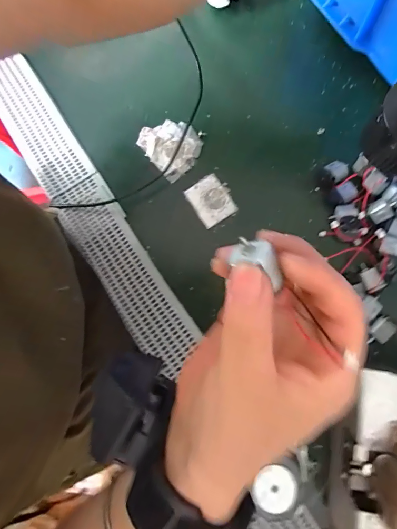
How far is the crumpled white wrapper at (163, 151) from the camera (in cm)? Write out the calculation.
Edges: (143, 127), (184, 173)
Real size ≈ 6.5 cm
Size in the image = √((184 − 143)² + (173 − 127)²) = 62 px
Focal length ≈ 340 px
Depth = focal length × real size / size in the image = 340 × 6.5 / 62 = 35.6 cm
